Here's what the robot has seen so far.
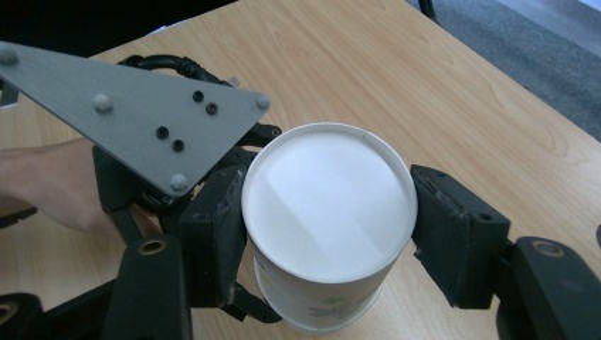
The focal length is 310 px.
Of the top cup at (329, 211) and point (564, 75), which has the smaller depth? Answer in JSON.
{"value": "top cup at (329, 211)"}
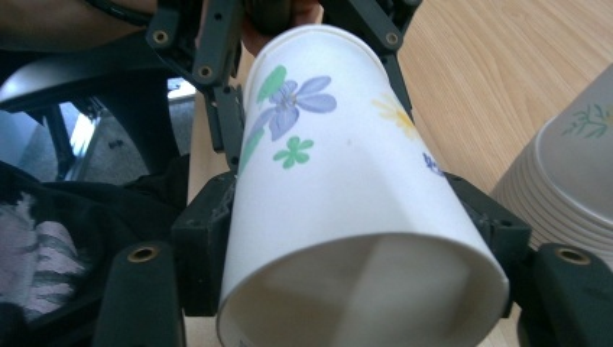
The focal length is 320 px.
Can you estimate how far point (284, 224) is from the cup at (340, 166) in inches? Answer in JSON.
{"value_in": 0.6}
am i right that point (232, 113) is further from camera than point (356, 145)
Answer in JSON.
{"value": true}
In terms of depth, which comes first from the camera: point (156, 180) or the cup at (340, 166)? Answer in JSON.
{"value": "cup at (340, 166)"}
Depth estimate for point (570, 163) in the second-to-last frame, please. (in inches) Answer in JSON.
{"value_in": 12.7}
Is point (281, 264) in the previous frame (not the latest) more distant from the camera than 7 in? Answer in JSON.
{"value": false}
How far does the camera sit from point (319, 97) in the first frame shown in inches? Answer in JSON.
{"value_in": 15.1}
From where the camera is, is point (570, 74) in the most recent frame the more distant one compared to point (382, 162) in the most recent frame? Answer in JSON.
{"value": true}
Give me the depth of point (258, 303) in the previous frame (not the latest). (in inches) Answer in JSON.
{"value_in": 6.8}
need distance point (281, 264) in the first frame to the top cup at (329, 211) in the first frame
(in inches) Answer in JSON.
{"value_in": 0.8}
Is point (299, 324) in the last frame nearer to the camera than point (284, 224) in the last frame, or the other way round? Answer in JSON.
{"value": "point (284, 224) in the last frame"}
